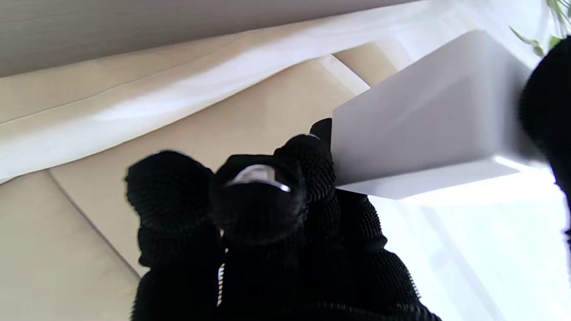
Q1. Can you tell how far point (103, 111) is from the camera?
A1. Around 0.35m.

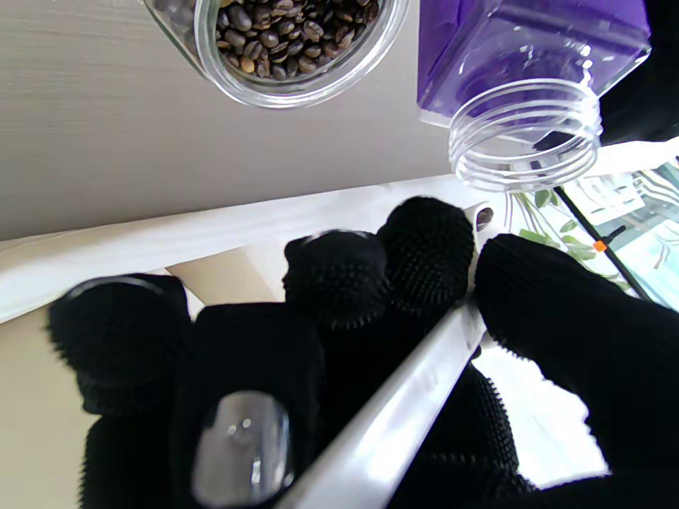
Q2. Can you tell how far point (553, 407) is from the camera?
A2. Around 0.54m.

